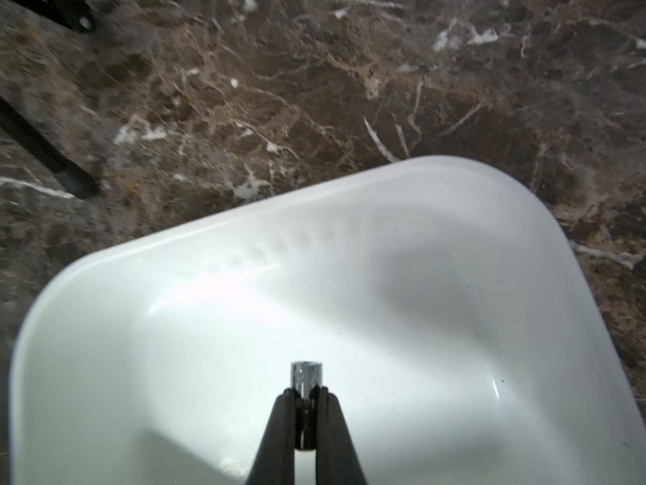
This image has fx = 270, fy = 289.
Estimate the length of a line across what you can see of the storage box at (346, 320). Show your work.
Physical size ≈ 24.0 cm
Opposite edges: (24, 320), (603, 320)
Apparent size = 603 - 24 = 579 px
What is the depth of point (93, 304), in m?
0.14
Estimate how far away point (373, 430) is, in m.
0.16
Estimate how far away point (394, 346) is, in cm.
16.4
